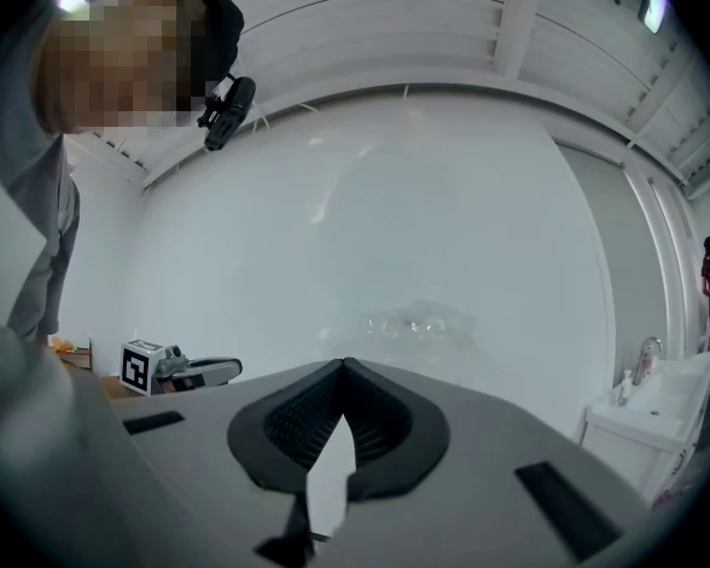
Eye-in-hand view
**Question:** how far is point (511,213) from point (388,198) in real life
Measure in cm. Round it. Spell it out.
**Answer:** Fifty-six centimetres

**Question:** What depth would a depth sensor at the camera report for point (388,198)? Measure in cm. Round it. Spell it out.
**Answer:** Seventy-six centimetres

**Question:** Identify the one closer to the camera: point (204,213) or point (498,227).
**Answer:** Point (498,227)

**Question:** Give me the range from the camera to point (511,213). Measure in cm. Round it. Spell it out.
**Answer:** Sixty-three centimetres

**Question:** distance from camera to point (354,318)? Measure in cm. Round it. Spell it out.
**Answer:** Seventy centimetres

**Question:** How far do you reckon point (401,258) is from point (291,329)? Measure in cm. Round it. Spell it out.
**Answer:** Fifty-four centimetres

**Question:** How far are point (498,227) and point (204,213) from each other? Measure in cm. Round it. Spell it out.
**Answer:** One hundred sixty-seven centimetres

